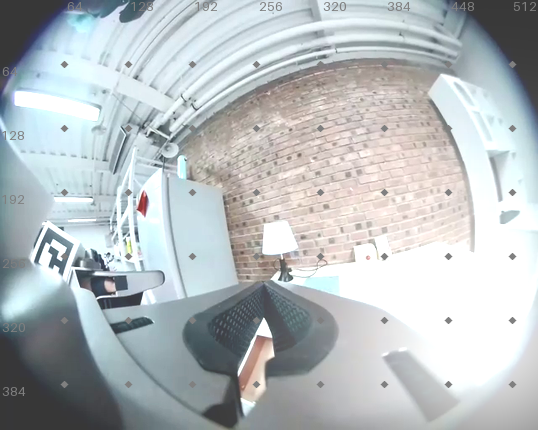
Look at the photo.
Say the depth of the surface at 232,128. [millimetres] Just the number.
1060

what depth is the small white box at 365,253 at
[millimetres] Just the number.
611

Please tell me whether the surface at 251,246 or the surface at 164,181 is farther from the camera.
surface at 251,246

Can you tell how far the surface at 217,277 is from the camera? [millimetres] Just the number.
807

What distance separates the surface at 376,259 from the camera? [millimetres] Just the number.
621

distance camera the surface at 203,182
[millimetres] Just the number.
1219

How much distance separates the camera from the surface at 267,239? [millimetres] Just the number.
689

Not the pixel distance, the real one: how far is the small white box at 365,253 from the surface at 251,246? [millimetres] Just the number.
803

